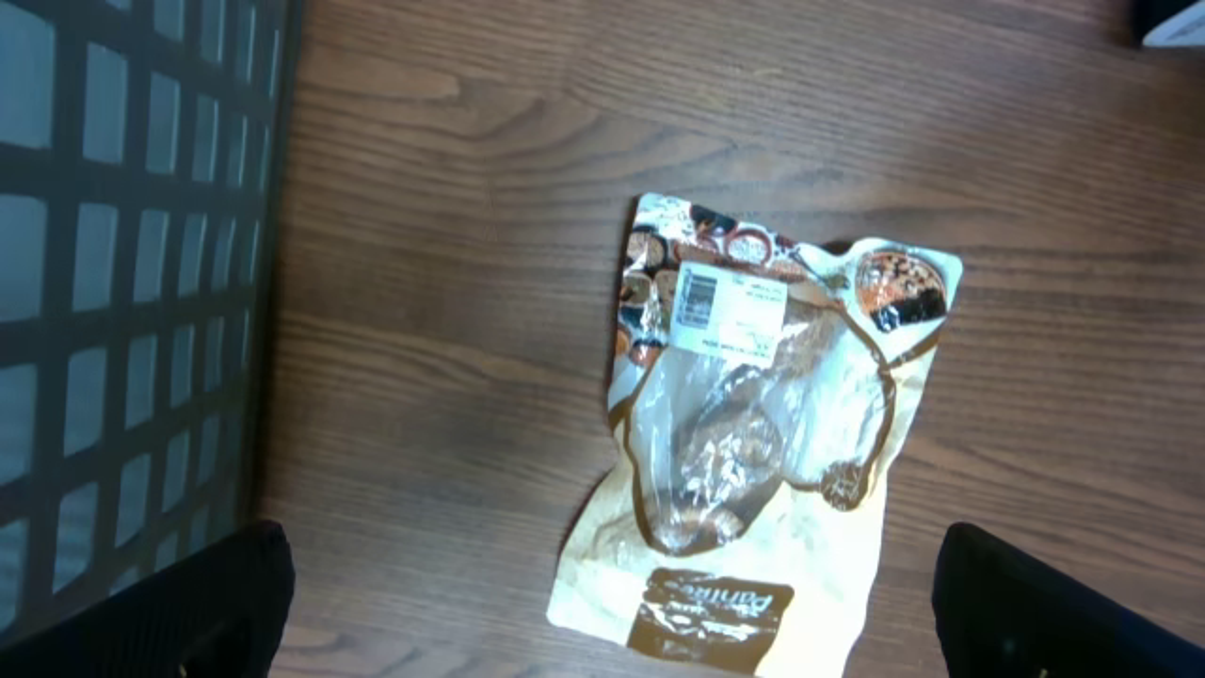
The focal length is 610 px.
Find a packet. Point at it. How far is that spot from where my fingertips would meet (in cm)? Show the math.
Where the fingertips would meet: pixel (599, 558), depth ≈ 9.5 cm
Packet: pixel (776, 339), depth ≈ 28.3 cm
Ahead = object depth - fingertip depth = 28.3 - 9.5 = 18.8 cm
Right of the fingertips ≈ 8.0 cm
Down from the fingertips ≈ -3.5 cm
Total distance = sqrt(ahead^2 + right^2 + down^2) = sqrt(18.8^2 + 8.0^2 + (-3.5)^2) = 20.7 cm
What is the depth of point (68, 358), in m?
0.149
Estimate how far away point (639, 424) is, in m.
0.289
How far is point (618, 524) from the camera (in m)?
0.310
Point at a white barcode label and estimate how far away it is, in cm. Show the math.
Location: (729, 304)
Opposite edges: (675, 303), (780, 326)
Size in the image = sqrt((780 - 675)^2 + (326 - 303)^2) = 107 px
Real size ≈ 5.0 cm
Distance from the camera = focal length * real size / size in the image = 610 * 5.0 / 107 = 28.5 cm
